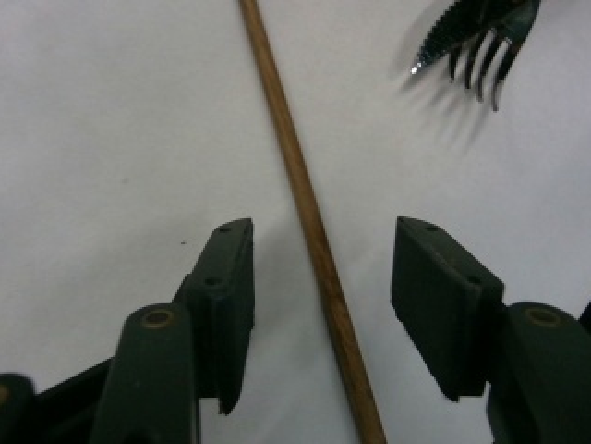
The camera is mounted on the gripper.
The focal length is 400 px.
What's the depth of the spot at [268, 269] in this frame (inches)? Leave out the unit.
4.9
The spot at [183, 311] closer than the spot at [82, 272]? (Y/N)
Y
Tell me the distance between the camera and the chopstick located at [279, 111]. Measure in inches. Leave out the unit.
5.2
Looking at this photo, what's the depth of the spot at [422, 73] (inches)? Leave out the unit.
5.5
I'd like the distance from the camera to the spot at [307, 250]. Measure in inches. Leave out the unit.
5.0
